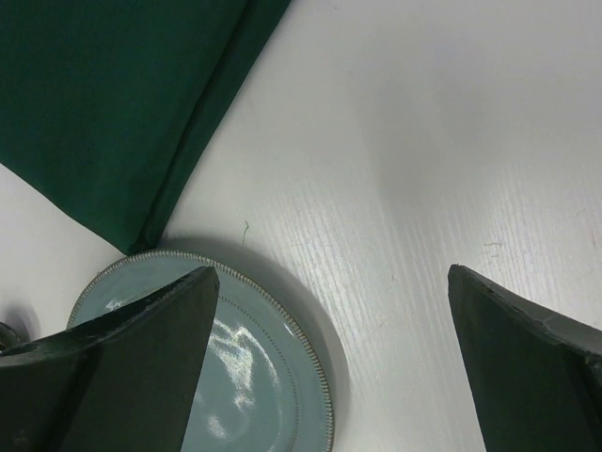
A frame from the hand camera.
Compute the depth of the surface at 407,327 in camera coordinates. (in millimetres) 258 mm
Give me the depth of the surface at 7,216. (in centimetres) 35.3 cm
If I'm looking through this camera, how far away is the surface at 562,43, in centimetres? 20.5 cm
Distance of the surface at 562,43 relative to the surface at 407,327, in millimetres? 185 mm
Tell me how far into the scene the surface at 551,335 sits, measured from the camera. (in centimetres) 7.9 cm
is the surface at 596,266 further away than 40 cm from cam no
